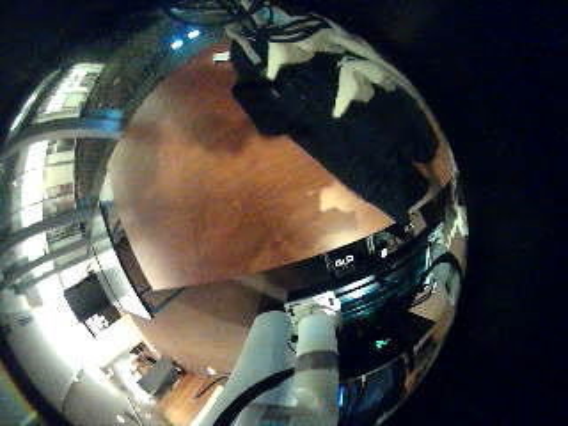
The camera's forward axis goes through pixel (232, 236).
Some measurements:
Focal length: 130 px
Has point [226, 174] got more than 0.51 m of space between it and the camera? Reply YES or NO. NO
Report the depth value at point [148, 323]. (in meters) 2.960 m
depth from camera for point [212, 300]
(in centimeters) 146.6 cm
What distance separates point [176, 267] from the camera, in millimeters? 361 mm
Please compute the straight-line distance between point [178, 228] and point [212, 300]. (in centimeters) 139.6 cm
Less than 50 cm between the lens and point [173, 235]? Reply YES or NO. YES
